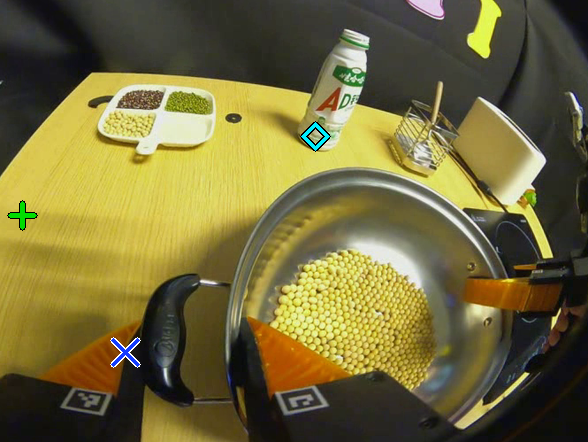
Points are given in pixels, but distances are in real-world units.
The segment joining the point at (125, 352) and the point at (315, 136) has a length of 39.0 centimeters.
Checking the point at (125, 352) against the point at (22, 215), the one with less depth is the point at (125, 352).
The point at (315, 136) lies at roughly 40.8 centimeters from the camera.
